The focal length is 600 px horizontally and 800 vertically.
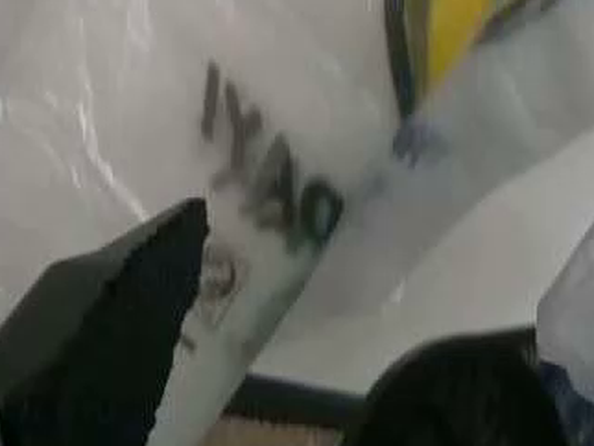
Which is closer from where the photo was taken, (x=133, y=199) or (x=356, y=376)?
(x=133, y=199)

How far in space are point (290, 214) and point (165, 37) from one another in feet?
0.172

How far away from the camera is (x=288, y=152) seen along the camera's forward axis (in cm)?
17.9

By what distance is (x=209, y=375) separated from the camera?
0.204 meters

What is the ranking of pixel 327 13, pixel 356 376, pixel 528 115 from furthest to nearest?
pixel 356 376 > pixel 528 115 > pixel 327 13

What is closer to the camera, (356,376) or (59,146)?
(59,146)

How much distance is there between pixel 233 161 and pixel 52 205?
59 mm

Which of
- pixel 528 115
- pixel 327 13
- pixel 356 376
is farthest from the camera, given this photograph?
pixel 356 376

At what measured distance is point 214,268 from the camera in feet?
0.631

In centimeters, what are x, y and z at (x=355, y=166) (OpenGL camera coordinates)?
(1.8, 1.3, -17.8)

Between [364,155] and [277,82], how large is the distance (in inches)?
1.17

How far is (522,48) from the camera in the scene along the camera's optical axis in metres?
0.283

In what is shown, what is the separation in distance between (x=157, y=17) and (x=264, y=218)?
0.053 meters

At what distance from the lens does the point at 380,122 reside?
0.173 meters

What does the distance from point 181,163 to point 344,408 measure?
0.452 m

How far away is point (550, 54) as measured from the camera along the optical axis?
288mm

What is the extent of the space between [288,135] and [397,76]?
1.35 inches

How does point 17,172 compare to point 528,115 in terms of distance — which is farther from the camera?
point 528,115

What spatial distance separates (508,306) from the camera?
543 millimetres

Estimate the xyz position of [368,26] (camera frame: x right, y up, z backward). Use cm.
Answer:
(2.0, 4.1, -16.4)

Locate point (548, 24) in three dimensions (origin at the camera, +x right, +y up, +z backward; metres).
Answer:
(0.123, 0.073, -0.276)

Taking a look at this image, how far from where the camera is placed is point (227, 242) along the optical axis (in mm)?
190

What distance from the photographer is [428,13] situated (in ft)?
0.530
